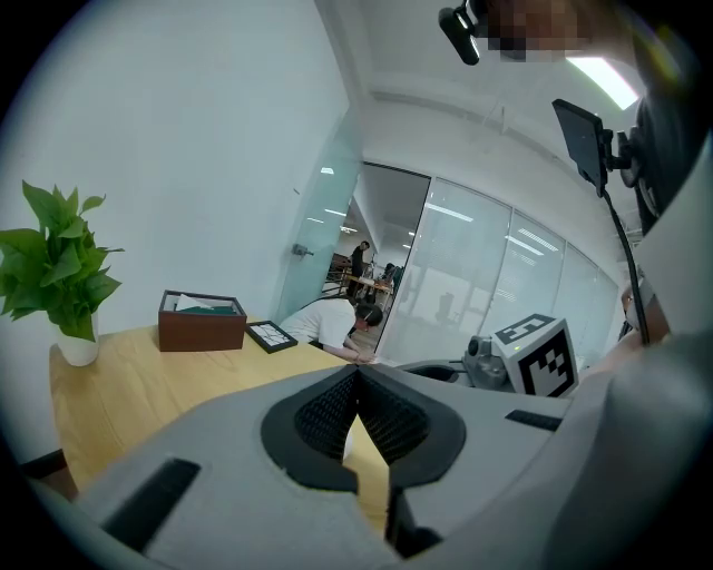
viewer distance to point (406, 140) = 5.6 ft
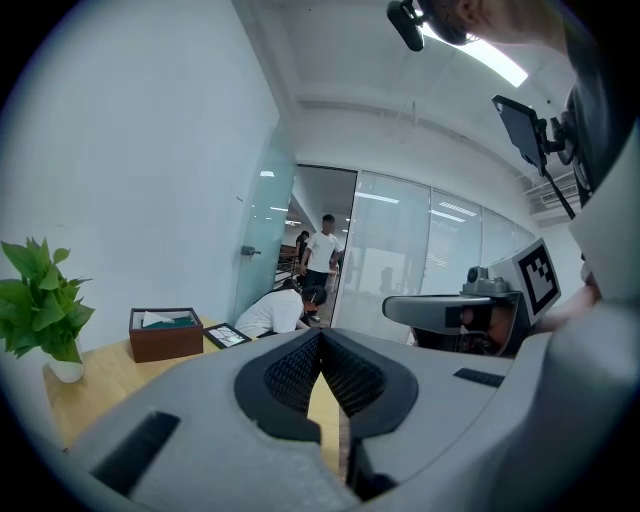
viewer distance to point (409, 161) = 6.0 ft
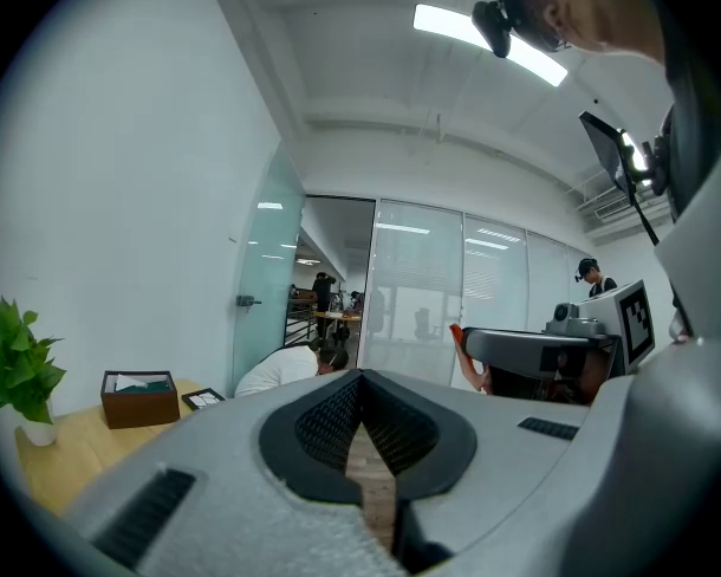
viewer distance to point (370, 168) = 6.5 ft
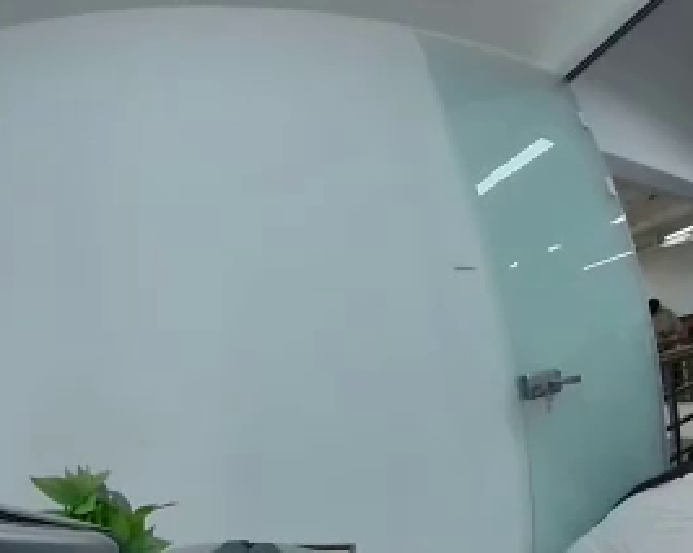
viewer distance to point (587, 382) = 4.1 ft
